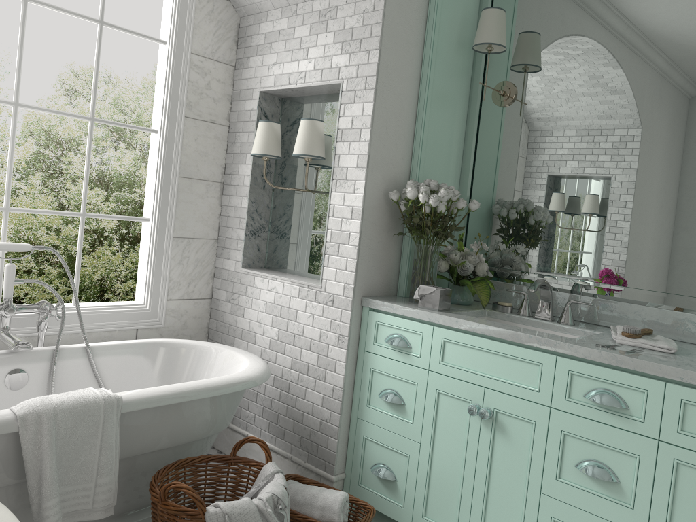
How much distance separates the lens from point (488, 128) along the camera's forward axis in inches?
138

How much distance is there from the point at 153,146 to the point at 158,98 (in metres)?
0.28

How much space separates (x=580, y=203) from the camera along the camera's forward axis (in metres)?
3.11

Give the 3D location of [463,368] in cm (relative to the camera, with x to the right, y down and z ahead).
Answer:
(52, 60, 271)

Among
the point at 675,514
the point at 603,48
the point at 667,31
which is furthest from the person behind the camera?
the point at 603,48

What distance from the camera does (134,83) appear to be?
342 inches

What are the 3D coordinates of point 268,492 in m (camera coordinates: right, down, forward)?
(-0.29, 0.94, 2.22)

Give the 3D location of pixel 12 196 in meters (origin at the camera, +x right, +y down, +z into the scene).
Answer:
(-4.27, -0.50, 7.66)

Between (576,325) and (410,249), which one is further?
(410,249)

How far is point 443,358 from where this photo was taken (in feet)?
9.15

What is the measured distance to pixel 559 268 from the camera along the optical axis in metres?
3.17

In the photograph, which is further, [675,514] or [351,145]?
[351,145]

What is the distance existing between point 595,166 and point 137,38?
747 cm

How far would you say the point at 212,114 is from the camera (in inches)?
148

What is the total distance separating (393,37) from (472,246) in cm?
117

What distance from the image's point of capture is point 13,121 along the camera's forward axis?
2.97 meters

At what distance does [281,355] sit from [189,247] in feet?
3.01

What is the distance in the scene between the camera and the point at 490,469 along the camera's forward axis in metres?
2.60

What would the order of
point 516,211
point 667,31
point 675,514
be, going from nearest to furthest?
point 675,514 < point 667,31 < point 516,211

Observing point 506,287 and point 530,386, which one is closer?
point 530,386

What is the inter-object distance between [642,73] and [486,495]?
6.94ft

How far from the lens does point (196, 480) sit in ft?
8.25

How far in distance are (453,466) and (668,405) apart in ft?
3.25
